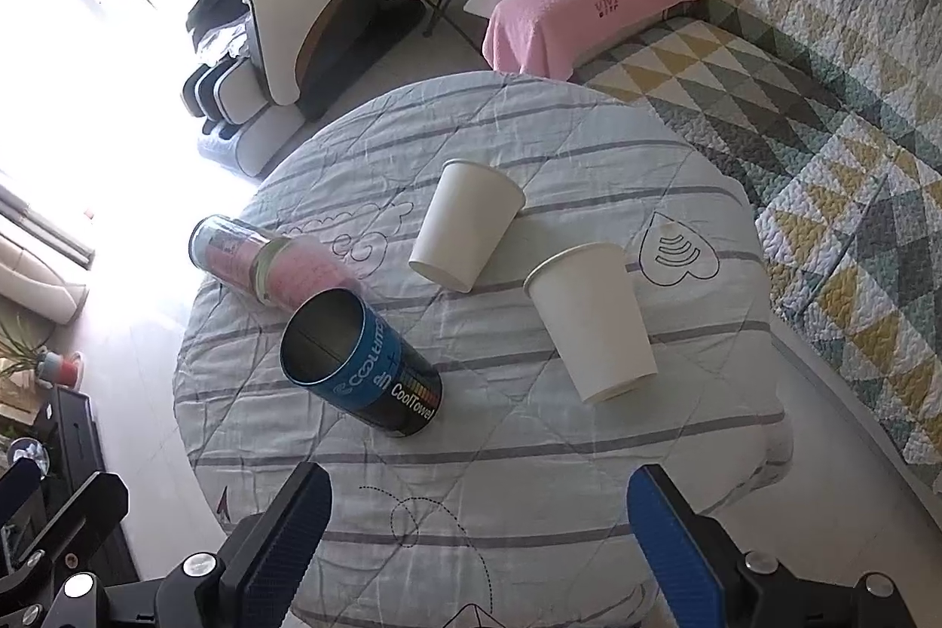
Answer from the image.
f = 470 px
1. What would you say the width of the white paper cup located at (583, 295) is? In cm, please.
5.8
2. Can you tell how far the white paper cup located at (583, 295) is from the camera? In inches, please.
11.0
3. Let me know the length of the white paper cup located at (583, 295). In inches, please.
3.7
